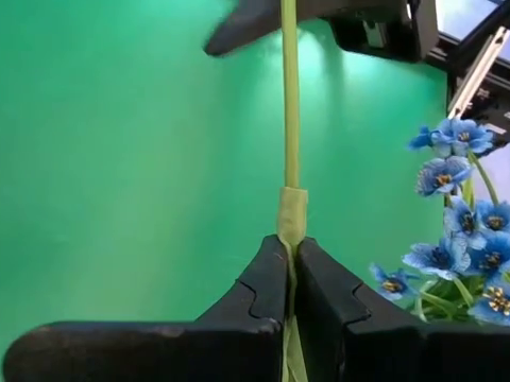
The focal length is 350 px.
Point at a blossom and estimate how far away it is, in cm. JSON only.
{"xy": [443, 173], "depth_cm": 18.7}
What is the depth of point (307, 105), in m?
0.511
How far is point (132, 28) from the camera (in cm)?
48.3
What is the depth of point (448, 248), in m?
0.166
